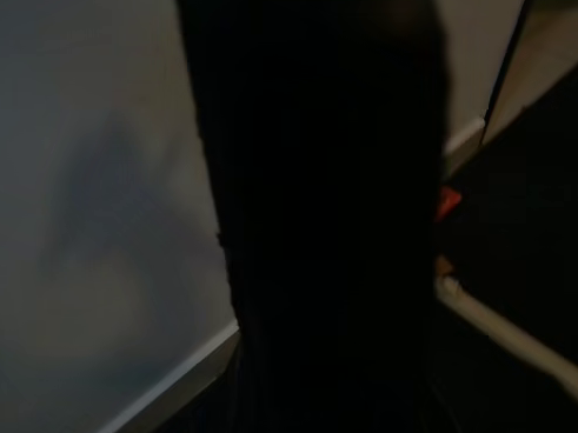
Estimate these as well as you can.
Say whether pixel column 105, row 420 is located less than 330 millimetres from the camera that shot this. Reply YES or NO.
NO

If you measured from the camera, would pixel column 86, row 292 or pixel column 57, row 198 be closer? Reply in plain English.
In the depth comparison of pixel column 86, row 292 and pixel column 57, row 198, the closer one is pixel column 57, row 198.

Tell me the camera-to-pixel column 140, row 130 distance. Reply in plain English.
From the lens, pixel column 140, row 130 is about 439 millimetres away.

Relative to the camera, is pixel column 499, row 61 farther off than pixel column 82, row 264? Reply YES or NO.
YES

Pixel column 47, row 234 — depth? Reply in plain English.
Pixel column 47, row 234 sits 442 millimetres from the camera.

